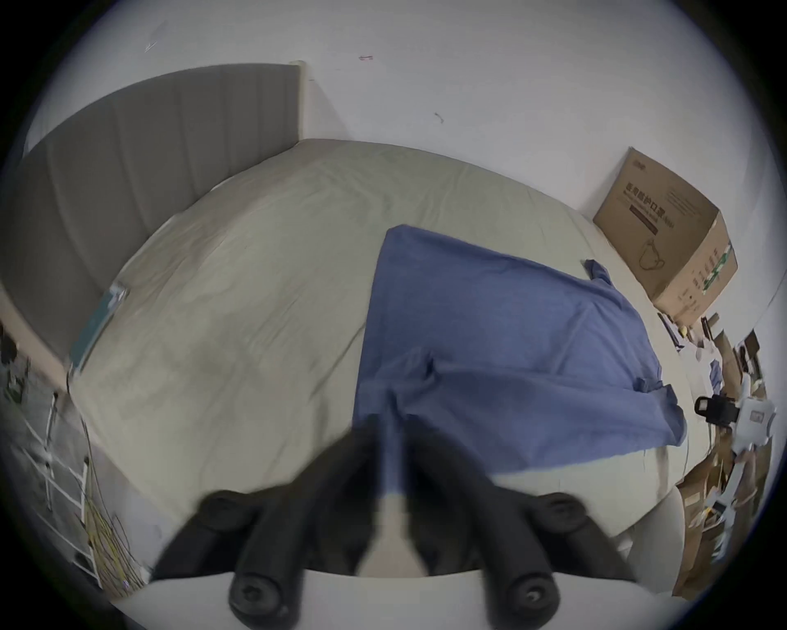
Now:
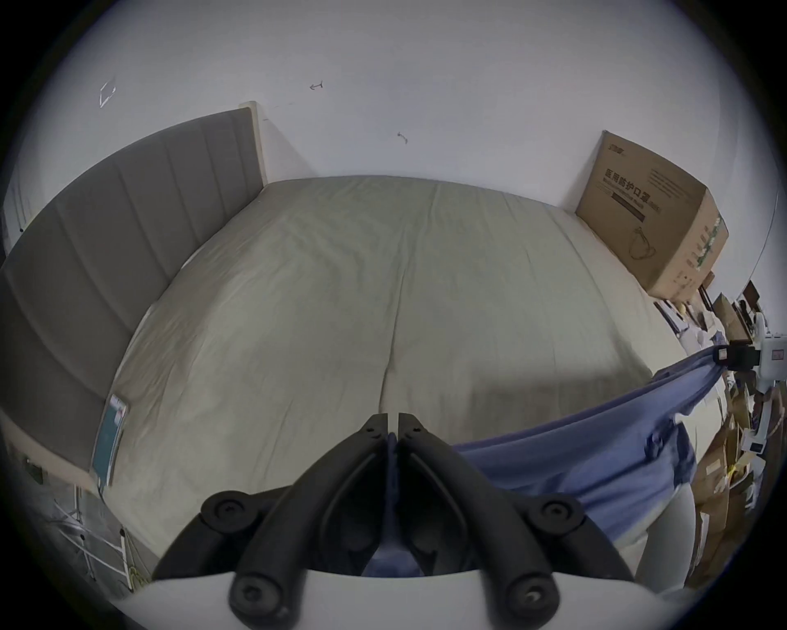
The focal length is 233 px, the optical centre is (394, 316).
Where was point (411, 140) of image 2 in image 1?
[447, 121]
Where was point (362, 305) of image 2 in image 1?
[387, 230]
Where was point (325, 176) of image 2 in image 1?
[359, 140]
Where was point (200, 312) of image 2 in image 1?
[226, 218]
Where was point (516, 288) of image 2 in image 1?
[530, 251]
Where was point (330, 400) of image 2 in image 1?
[345, 293]
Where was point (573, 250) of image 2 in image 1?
[586, 243]
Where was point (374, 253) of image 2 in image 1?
[402, 198]
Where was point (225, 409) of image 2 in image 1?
[232, 292]
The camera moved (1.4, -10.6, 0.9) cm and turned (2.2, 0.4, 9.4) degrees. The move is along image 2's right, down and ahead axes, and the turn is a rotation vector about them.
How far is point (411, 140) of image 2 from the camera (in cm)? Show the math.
In image 1: (447, 121)
Lens distortion: too large to triangulate
Depth by eye: about 73.1 cm
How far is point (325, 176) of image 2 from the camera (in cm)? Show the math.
In image 1: (359, 140)
Lens distortion: too large to triangulate
Depth by eye: about 81.9 cm
